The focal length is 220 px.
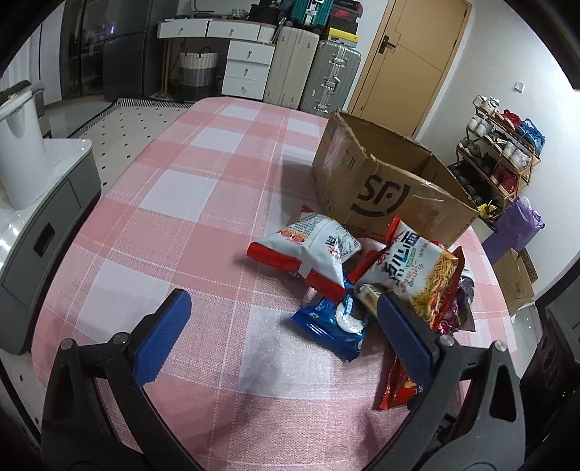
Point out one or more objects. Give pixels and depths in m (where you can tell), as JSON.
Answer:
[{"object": "white cabinet", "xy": [40, 203]}, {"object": "noodle snack bag", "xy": [417, 268], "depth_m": 0.179}, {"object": "blue cookie pack", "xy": [334, 326], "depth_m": 0.174}, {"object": "pink checked tablecloth", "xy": [188, 224], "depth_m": 0.241}, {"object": "open cardboard box", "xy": [384, 180], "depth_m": 0.214}, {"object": "white-and-red bag", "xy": [311, 249], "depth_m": 0.193}]

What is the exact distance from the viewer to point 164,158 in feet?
1.01

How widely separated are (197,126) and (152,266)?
1.074 ft

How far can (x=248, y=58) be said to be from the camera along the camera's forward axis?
1.43 metres

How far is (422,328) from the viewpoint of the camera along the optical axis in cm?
8.1

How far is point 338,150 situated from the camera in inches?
10.73

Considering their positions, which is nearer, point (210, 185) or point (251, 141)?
point (210, 185)

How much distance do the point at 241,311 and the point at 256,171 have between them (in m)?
0.22

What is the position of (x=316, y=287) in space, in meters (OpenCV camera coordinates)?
(0.030, 0.054, 0.197)

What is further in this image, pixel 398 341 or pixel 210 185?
pixel 210 185

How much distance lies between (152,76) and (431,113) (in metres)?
3.36

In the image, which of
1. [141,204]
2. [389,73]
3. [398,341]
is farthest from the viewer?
[389,73]

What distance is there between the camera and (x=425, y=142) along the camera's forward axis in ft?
8.09

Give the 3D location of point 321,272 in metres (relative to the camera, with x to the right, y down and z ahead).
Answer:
(0.033, 0.038, 0.190)

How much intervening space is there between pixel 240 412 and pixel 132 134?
5.389 ft

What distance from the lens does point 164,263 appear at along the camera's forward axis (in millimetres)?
201

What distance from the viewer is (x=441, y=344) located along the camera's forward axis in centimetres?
6.6

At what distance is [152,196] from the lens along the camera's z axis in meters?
0.25
